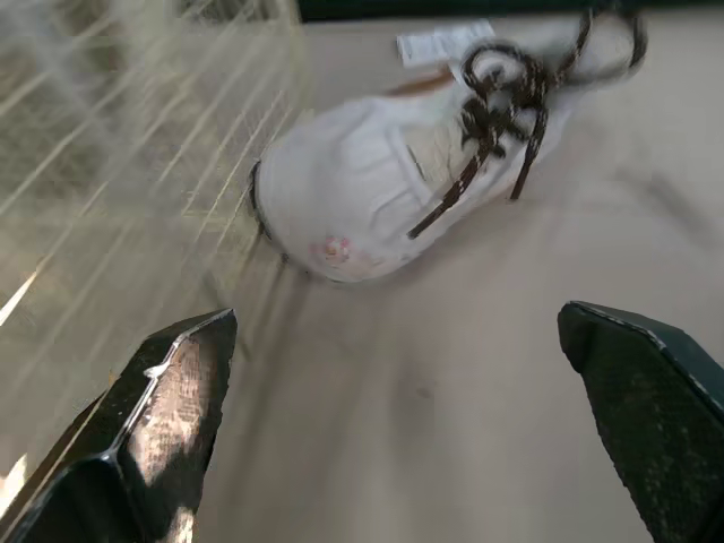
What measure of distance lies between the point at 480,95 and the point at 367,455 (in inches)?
5.70

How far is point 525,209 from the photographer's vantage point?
0.636 ft

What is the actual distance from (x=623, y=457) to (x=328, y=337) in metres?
0.113

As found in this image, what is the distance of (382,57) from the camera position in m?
0.310

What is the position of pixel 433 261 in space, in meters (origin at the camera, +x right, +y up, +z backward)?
(0.030, 0.005, -0.186)

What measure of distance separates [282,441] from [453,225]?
0.113m

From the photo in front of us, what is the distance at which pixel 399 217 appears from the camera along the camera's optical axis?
178mm

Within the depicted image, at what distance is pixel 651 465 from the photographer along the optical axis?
72 mm

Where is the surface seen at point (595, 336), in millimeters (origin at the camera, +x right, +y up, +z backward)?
(46, -12, -87)

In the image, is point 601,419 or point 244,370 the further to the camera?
point 244,370

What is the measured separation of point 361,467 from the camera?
0.469ft

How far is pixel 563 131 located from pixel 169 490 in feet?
0.730

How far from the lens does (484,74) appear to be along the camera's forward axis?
0.606 feet

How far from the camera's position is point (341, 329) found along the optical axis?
17.4 centimetres

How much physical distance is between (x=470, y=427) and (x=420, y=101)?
133 millimetres

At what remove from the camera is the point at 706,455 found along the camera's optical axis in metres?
0.061

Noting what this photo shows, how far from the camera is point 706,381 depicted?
0.062m

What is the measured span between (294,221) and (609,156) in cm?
14.8

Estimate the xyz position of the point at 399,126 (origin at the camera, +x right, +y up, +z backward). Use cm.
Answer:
(1.5, 6.1, -18.1)

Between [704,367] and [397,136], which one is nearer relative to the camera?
[704,367]

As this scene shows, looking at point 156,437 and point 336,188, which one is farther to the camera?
point 336,188
